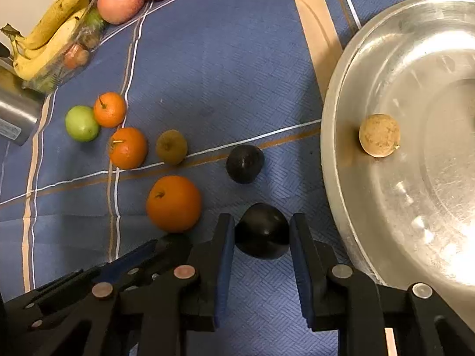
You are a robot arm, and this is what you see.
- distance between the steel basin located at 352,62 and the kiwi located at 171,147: 0.14 metres.
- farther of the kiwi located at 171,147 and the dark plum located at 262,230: The kiwi.
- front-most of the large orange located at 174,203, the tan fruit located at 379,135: The tan fruit.
